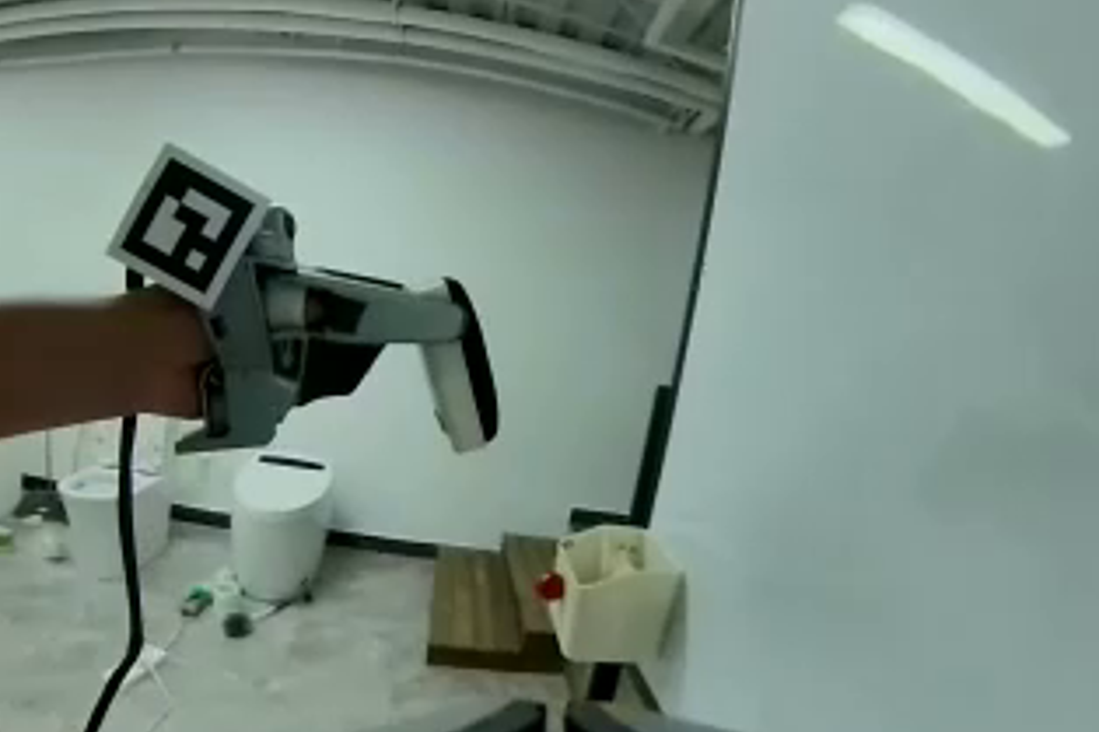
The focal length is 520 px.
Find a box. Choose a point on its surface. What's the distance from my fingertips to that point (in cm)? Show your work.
Where the fingertips would meet: pixel (517, 690), depth ≈ 10.7 cm
Box: pixel (617, 597), depth ≈ 47.2 cm
Forward = object depth - fingertip depth = 47.2 - 10.7 = 36.5 cm
Right of the fingertips ≈ 6.9 cm
Down from the fingertips ≈ 9.0 cm
Straight-line distance = √(forward² + right² + down²) = √(36.5² + 6.9² + 9.0²) = 38.2 cm
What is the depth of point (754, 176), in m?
0.45
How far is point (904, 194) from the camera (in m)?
0.26
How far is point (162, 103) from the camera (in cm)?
202.7
